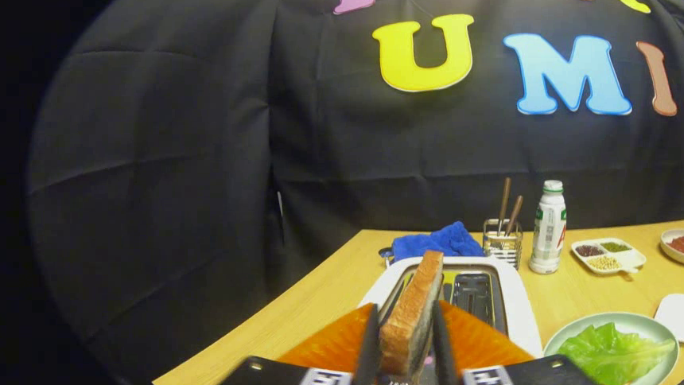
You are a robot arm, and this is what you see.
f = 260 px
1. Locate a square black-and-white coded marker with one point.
column 326, row 380
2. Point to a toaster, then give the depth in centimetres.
column 521, row 303, 13cm
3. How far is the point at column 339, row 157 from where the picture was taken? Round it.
~84cm
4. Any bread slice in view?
yes
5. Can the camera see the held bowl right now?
no
